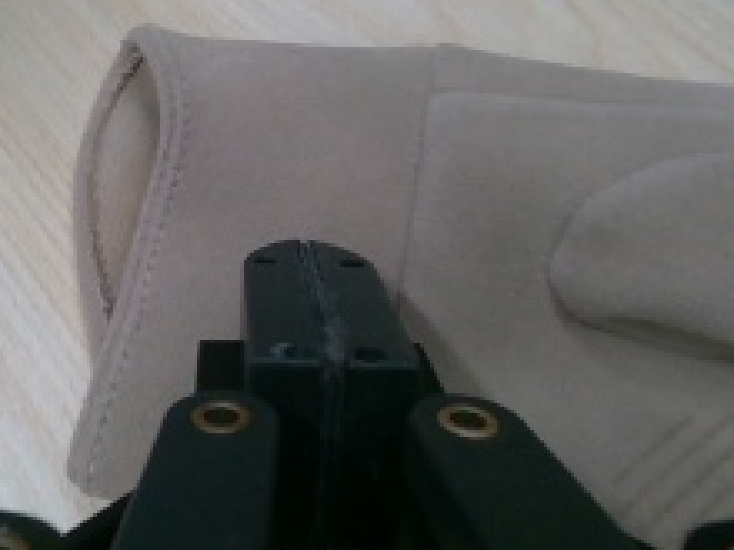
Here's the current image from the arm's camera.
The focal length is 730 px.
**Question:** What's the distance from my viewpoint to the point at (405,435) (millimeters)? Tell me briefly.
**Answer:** The z-distance from the camera to the point at (405,435) is 73 mm.

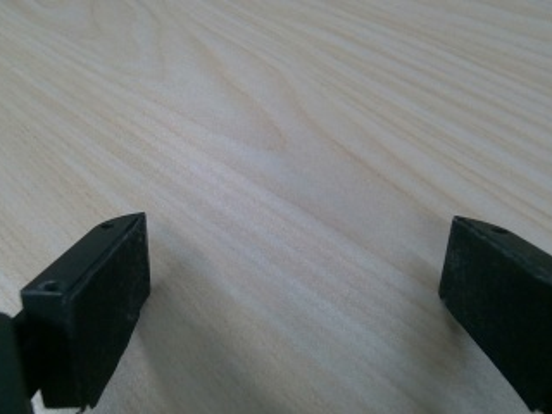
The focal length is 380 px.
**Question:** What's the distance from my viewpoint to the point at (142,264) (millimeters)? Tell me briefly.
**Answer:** The z-distance from the camera to the point at (142,264) is 84 mm.

